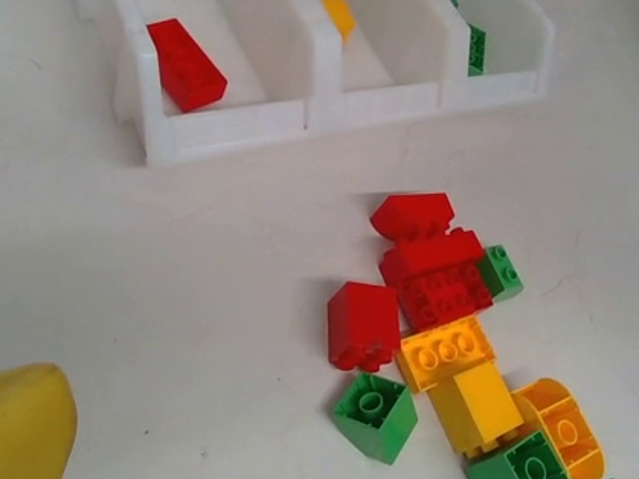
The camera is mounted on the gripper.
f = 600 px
Query: Starting at the green brick at (500, 276) in the picture, which direction, left or right, leads horizontally to the red lego at (365, 327)?
Result: left
Query: Looking from the camera, should the label 'the red lego at (365, 327) is on the right of the green brick at (500, 276)' be rejected?
Result: yes
